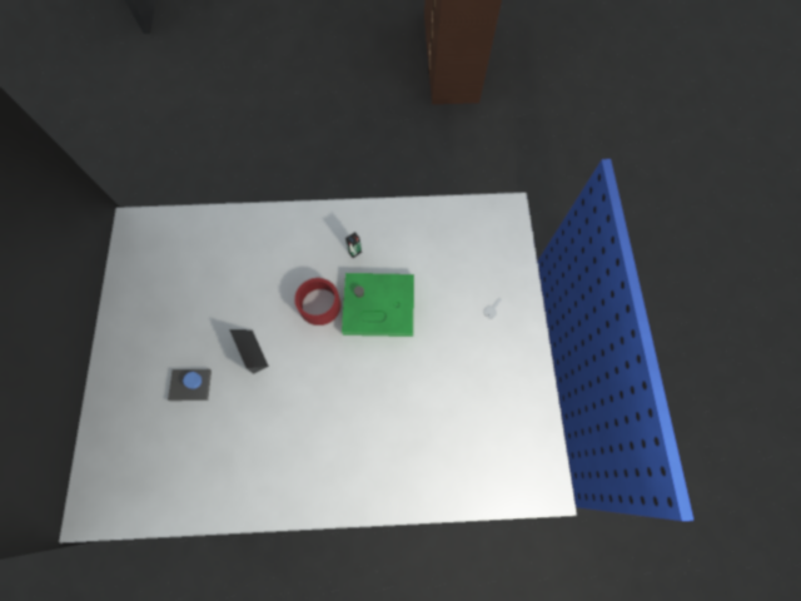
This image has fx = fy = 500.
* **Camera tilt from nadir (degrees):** 20
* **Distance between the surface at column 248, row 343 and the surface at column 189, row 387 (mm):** 143
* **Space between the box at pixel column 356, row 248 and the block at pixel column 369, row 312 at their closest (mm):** 46
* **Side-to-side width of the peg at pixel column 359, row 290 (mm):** 21
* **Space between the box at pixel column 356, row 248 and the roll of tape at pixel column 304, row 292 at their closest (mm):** 86
